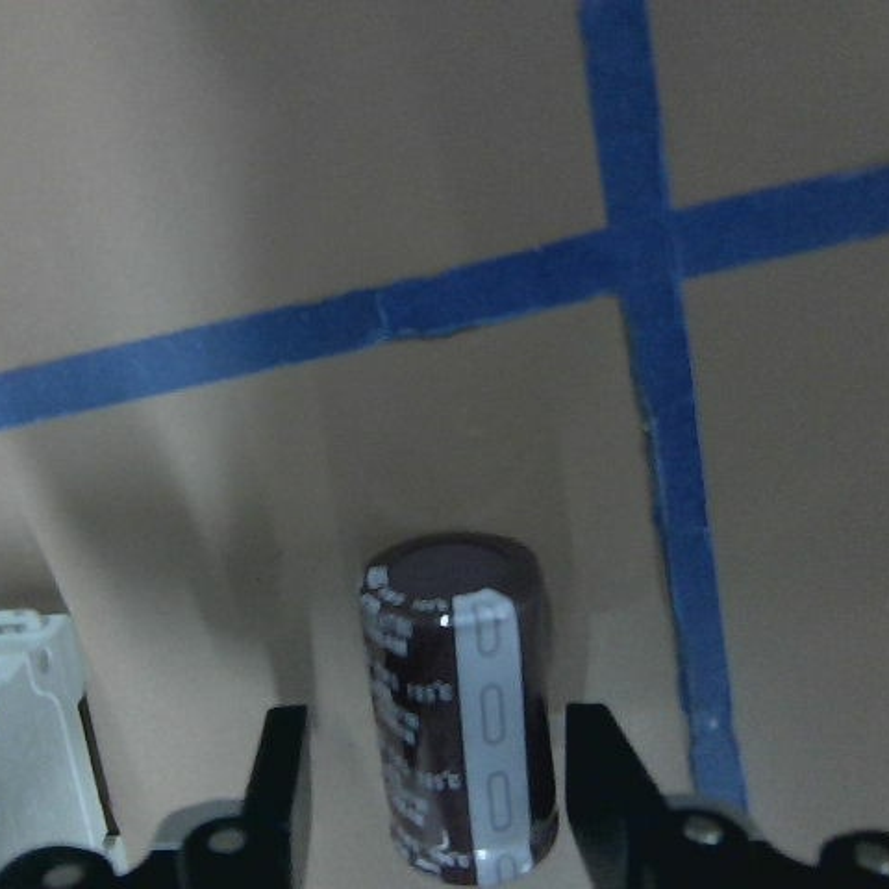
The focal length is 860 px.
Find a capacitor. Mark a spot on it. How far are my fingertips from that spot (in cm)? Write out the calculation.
Where the fingertips would meet: at (434, 755), depth ~ 16.0 cm
Capacitor: at (450, 602), depth ~ 13.0 cm
Ahead = object depth - fingertip depth = 13.0 - 16.0 = -3.0 cm
Right of the fingertips ~ 0.0 cm
Down from the fingertips ~ -3.4 cm
Total distance = sqrt(ahead**2 + right**2 + down**2) = sqrt((-3.0)**2 + 0.0**2 + (-3.4)**2) = 4.5 cm
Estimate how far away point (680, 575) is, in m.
0.155
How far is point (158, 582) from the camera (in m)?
0.161
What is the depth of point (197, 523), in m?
0.157
